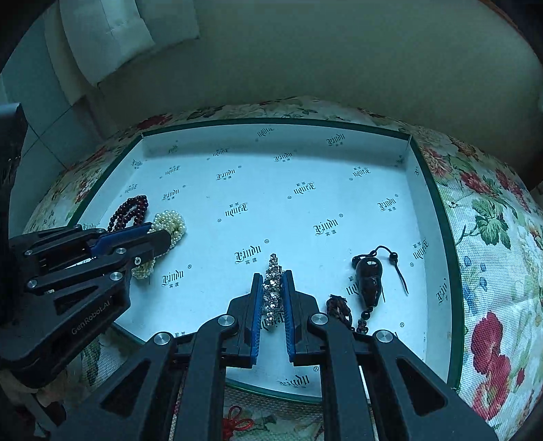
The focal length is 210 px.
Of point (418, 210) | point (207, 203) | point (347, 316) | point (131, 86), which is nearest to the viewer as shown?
point (347, 316)

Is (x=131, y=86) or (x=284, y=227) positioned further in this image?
(x=131, y=86)

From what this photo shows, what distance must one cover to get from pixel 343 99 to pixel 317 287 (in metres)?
0.385

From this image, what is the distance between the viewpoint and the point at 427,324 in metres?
0.095

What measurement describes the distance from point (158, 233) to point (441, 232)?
0.651 feet

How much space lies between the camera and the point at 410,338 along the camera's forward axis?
9.4cm

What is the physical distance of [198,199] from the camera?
18.4 centimetres

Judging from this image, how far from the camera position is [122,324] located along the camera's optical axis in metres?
0.117

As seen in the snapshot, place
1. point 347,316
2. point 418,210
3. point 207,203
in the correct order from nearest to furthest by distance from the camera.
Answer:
1. point 347,316
2. point 418,210
3. point 207,203

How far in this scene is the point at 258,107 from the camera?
31.2cm

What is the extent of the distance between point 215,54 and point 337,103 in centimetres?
27.2

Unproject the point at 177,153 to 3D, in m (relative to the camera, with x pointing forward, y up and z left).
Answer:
(0.241, 0.086, 0.120)

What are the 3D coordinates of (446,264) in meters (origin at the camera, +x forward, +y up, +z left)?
(0.094, -0.026, -0.109)

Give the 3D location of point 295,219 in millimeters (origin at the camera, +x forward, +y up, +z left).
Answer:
(159, 1, -18)

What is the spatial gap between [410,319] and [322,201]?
112 mm

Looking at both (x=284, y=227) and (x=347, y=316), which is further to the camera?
(x=284, y=227)

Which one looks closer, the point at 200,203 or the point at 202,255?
the point at 202,255

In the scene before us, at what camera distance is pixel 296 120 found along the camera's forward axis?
190 mm

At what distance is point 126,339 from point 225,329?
0.362 feet

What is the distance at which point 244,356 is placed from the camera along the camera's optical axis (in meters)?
0.063

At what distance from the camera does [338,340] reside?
0.064 metres

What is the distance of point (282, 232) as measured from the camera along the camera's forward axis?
0.153 meters

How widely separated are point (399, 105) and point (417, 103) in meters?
0.041
